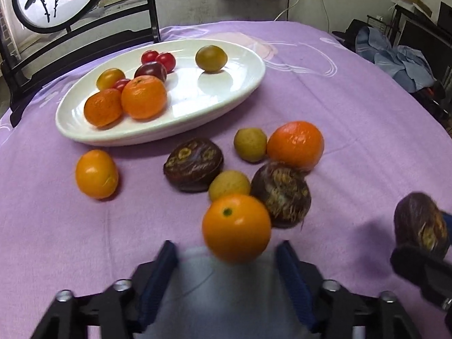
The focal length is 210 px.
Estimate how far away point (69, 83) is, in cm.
27.6
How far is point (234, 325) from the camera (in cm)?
10.0
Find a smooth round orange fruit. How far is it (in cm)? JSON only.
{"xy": [145, 94], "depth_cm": 16.3}
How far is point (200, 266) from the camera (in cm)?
11.8
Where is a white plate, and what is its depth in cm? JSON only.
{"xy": [198, 96], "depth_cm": 20.7}
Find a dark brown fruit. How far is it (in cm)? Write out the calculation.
Location: (279, 185)
Edges: (263, 165), (302, 220)
Span in the image = √((302 - 263)² + (220 - 165)²) = 67 px
Physical span ≈ 4.2 cm
Depth = focal length × physical span / span in the image = 210 × 4.2 / 67 = 13.2 cm
